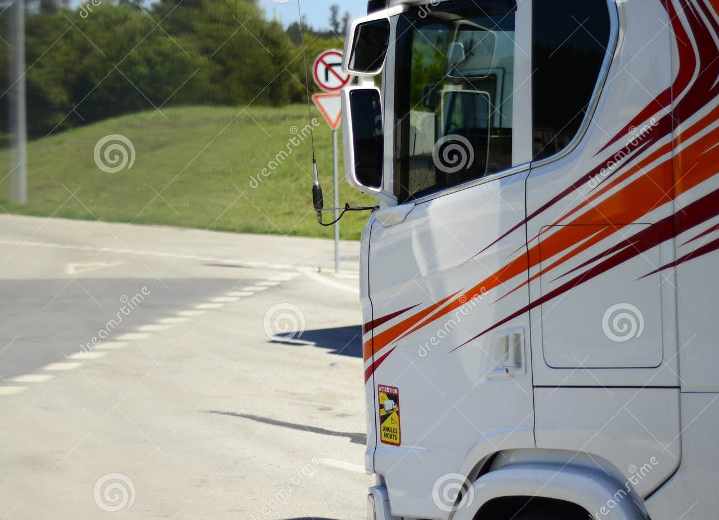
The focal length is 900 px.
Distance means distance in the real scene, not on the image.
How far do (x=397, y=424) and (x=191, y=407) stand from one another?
4916mm

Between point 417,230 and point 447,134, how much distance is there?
42cm

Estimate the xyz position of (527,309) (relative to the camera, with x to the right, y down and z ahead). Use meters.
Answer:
(0.63, 0.19, 3.38)

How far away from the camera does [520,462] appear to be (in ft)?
11.2

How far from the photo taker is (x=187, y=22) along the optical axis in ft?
173

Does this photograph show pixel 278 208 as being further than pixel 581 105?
Yes

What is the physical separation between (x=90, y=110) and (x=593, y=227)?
150ft

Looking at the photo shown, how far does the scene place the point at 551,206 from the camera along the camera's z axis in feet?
11.0

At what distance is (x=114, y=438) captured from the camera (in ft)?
24.0

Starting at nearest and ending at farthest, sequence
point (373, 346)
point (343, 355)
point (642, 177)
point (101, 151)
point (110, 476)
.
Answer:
point (642, 177)
point (373, 346)
point (110, 476)
point (343, 355)
point (101, 151)

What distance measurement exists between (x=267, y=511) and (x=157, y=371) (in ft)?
14.5

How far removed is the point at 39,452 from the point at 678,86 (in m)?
5.58

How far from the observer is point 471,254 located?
11.6 ft

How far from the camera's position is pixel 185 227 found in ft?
98.0

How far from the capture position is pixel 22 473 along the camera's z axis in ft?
21.0

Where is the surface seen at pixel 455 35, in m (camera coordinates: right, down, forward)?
(0.40, -0.93, 3.71)

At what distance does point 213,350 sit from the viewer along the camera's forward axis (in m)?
11.0

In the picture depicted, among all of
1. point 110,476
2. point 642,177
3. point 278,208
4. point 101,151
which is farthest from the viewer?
point 101,151

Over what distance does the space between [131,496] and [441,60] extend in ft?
12.3

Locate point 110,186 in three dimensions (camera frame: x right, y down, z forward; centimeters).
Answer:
(-1073, -319, 3890)

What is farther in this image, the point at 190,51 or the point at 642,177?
the point at 190,51

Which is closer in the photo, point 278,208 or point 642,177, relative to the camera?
point 642,177

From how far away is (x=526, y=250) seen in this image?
11.1ft
